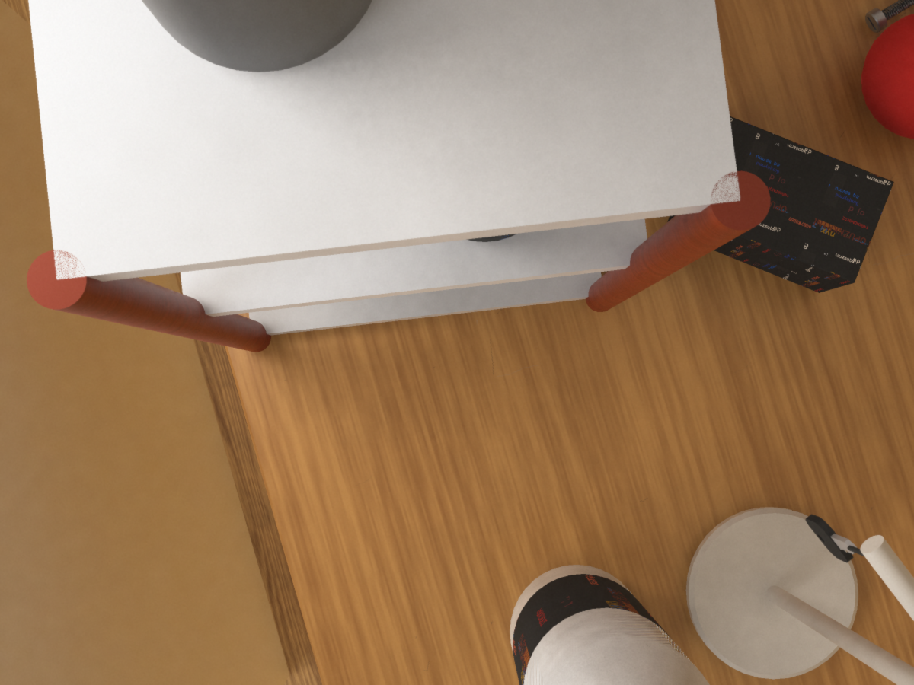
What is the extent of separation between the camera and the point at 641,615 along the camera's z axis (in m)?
0.610

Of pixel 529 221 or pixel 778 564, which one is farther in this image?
pixel 778 564

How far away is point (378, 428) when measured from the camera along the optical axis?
76.7cm

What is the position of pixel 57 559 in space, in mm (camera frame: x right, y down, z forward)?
(-316, 172, 914)

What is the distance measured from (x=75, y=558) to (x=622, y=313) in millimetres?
503

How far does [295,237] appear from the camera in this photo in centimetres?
38.8

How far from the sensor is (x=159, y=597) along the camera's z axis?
114.6cm

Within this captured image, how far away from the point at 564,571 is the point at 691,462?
112 mm

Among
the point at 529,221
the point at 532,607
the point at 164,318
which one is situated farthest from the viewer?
the point at 532,607

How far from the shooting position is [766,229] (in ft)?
2.303

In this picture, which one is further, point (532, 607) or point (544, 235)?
point (532, 607)

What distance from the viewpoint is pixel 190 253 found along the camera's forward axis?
1.272 ft

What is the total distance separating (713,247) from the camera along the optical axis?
43.4 centimetres

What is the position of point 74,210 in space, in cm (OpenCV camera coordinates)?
(-12.9, -4.4, 38.8)

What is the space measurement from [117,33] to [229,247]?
0.083 meters

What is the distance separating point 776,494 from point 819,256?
0.543ft

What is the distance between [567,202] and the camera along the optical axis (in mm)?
388

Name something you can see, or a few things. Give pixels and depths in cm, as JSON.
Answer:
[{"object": "box", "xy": [806, 211], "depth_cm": 70.3}]
